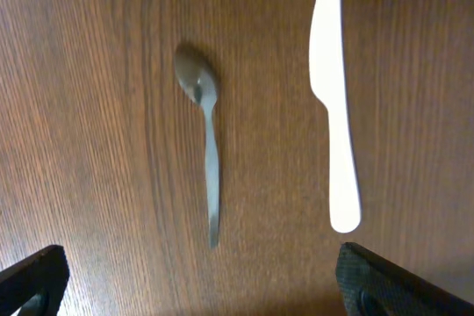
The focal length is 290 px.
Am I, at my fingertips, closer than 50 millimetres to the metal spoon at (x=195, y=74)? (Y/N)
N
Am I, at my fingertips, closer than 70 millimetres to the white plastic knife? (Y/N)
N
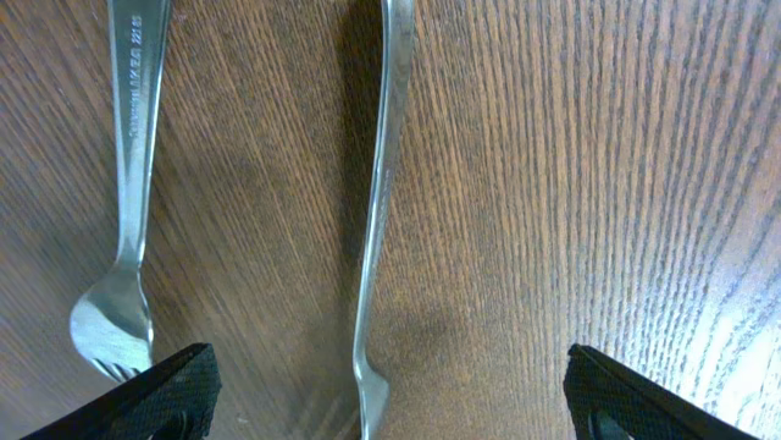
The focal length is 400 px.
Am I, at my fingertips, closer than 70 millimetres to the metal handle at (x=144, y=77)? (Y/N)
N
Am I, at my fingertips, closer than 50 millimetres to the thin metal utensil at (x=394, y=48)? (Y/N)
N
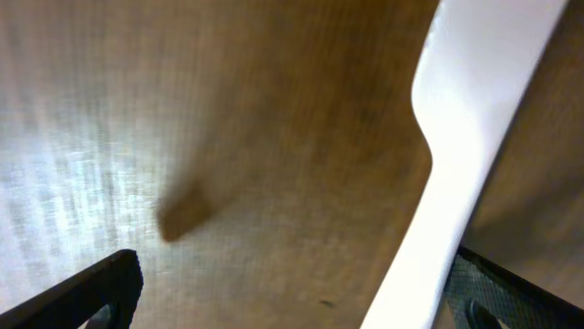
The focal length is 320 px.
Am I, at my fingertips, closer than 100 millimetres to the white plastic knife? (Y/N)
Y
